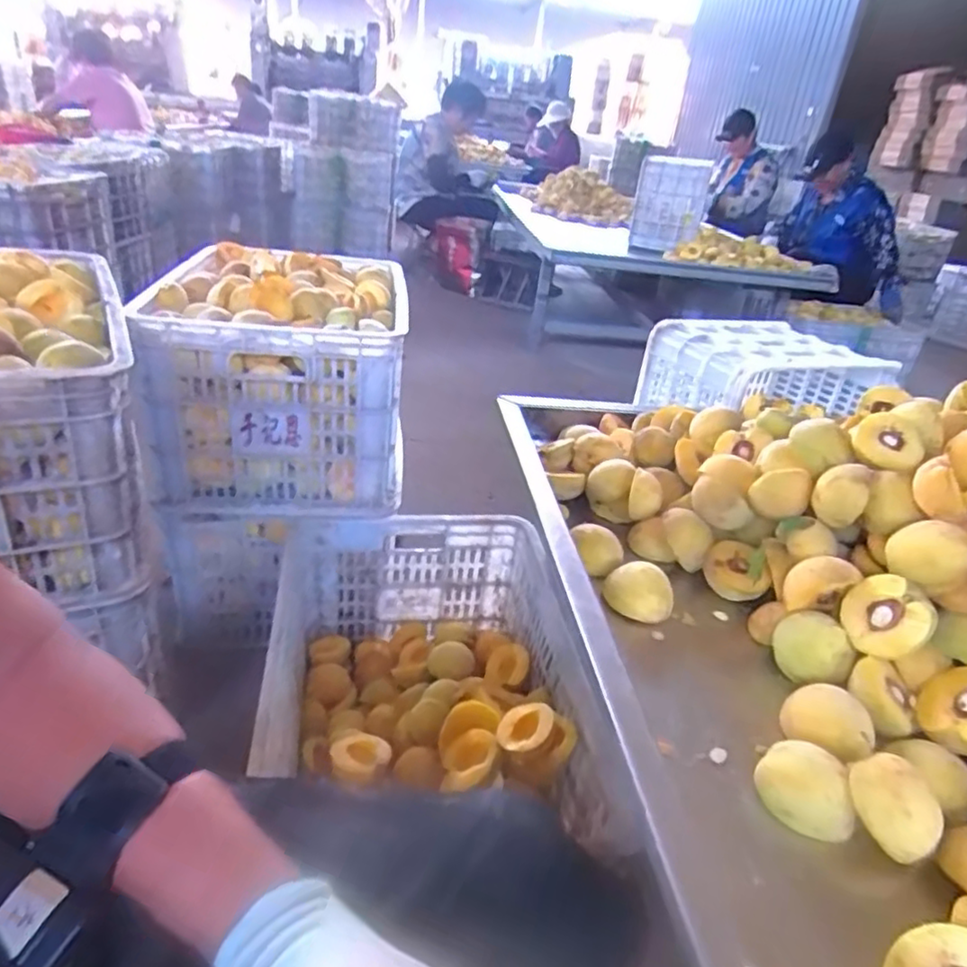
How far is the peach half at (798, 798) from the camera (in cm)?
45.5
